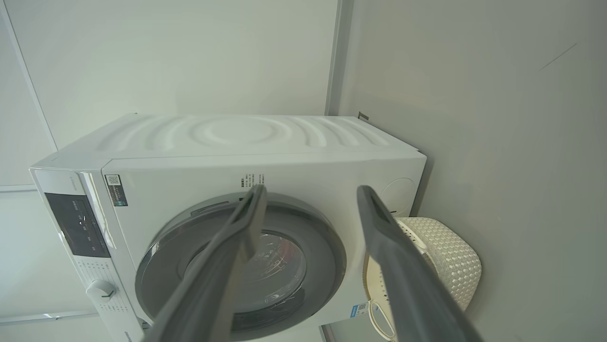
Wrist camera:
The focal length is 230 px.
how far is the surface at (188, 244) from the basket at pixel (450, 256) in real life
I need it in inches. Just the number. 21
Report the depth value at the washing machine door at pixel (159, 266). I need it in inches. Just the number. 17
What distance separates the grey floor at pixel (474, 119) from the camera? I need it in inches. Just the number. 18
What's the camera depth reading for the basket at pixel (450, 256)? I need it in inches. Just the number. 17
Which is nearer in depth, the surface at (216, 71) or the surface at (188, 244)? surface at (188, 244)
Assess if the surface at (440, 187) is at a larger distance from the camera than the surface at (94, 49). True or false? False.
How far is the surface at (450, 161) from where the picture was taken? I need it in inches. Just the number. 20
